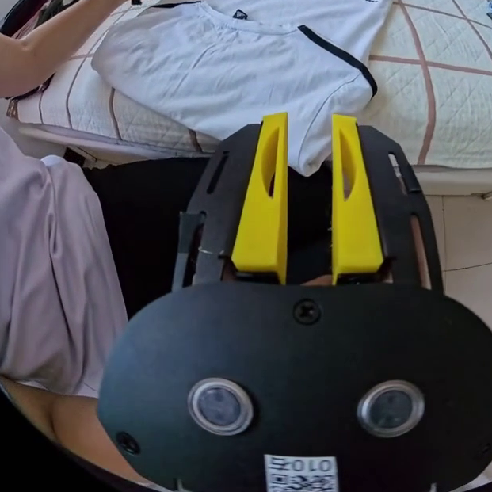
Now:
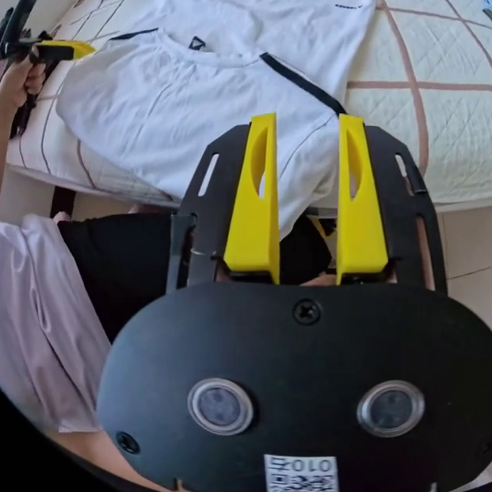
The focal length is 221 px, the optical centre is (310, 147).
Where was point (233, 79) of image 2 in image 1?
[273, 44]
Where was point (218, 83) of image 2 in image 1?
[259, 46]
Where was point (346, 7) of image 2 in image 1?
[368, 0]
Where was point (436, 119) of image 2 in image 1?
[442, 90]
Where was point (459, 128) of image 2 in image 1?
[461, 100]
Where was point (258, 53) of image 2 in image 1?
[296, 25]
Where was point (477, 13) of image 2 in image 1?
[481, 15]
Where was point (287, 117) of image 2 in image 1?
[322, 74]
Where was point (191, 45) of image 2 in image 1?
[234, 15]
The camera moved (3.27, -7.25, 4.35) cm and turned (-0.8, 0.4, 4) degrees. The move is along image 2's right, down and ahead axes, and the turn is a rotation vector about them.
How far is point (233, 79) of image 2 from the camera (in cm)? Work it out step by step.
Same point in image 1: (273, 44)
Lens distortion: too large to triangulate
Estimated depth ≈ 27.7 cm
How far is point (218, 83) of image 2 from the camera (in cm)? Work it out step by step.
Same point in image 1: (259, 46)
Lens distortion: too large to triangulate
Estimated depth ≈ 27.6 cm
